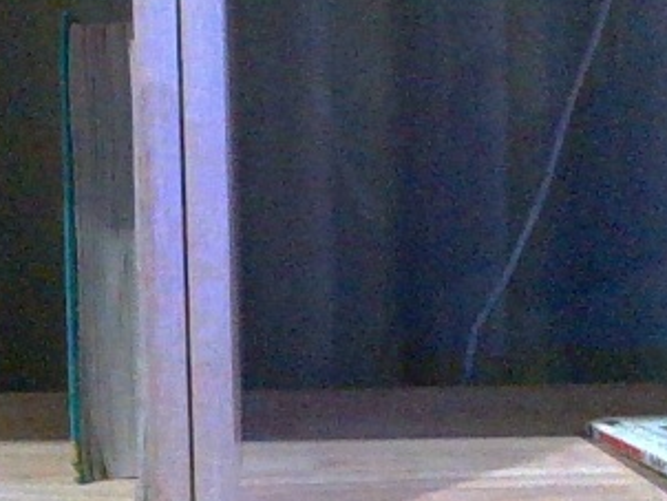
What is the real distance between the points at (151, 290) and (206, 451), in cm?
7.4
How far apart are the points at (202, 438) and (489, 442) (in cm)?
22.4
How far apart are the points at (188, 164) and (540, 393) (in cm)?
50.3
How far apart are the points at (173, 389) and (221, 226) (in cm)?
7.5
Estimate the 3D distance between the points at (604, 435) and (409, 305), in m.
0.365
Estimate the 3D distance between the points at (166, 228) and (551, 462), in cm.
30.1
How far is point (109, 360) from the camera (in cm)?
47.3
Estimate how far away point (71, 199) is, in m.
0.460
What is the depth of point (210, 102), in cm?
36.3
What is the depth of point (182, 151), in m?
0.366
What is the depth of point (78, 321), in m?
0.467
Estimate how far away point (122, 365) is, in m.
0.468
